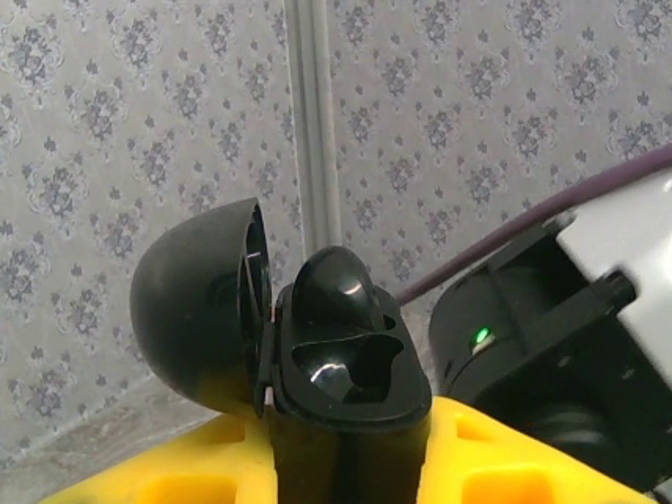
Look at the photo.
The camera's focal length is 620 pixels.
Input: Can you see whether the black charging case at pixel (343,377) or the spot at pixel (16,91) is farther from the camera?
Output: spot at pixel (16,91)
Input: Can you see whether the spot at pixel (577,391) or the spot at pixel (126,157) is farther from the camera?
Output: spot at pixel (126,157)
Input: Can you see whether the spot at pixel (661,76) or the spot at pixel (291,244) is farther from the camera?
Output: spot at pixel (291,244)
Input: Can you see whether the spot at pixel (536,38) or the spot at pixel (664,237) is farther from the camera?
Output: spot at pixel (536,38)
